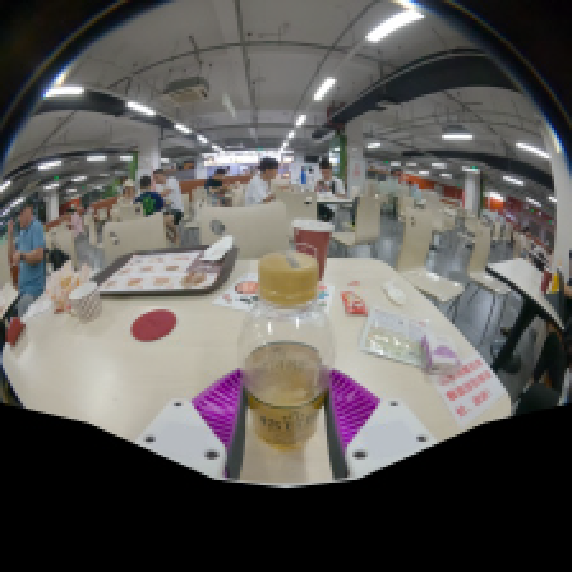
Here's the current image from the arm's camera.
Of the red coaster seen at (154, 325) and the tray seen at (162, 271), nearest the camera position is the red coaster.
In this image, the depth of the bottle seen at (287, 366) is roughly 0.095 m.
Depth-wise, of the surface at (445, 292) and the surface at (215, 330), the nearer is the surface at (215, 330).
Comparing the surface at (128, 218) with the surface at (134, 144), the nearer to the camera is the surface at (128, 218).
